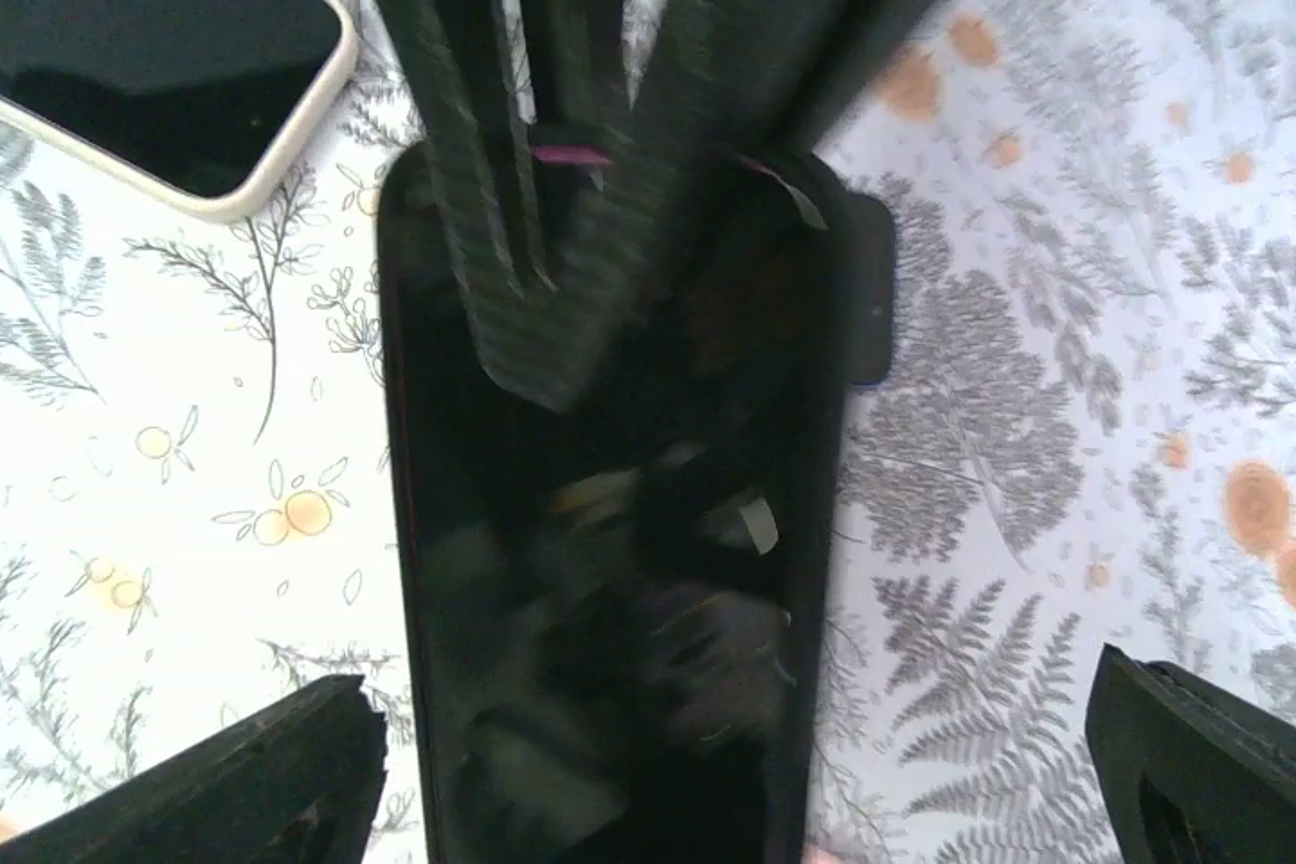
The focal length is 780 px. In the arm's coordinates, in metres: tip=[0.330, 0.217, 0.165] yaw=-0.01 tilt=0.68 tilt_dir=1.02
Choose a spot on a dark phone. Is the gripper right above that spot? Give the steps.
Dark phone: pixel (873, 337)
Spot straight below the gripper: (568, 611)
Error right in the picture ≈ 0.101 m
Error up in the picture ≈ 0.091 m
Picture right, in the arm's axes = (cos(yaw), sin(yaw)) = (cos(-0.01), sin(-0.01)) = (1.000, -0.010)
Picture up, in the arm's axes = (-sin(yaw), cos(yaw)) = (0.010, 1.000)
Move = error right × picture right + error up × picture up = 0.101 × (1.000, -0.010) + 0.091 × (0.010, 1.000) = (0.102, 0.090) m
Goal = tip + move = (0.330, 0.217) + (0.102, 0.090) = (0.432, 0.307) m
Length of the move = √(0.102² + 0.090²) = 0.136 m
Lined up (within 0.02 m)? 0.136 ≥ 0.02, so no
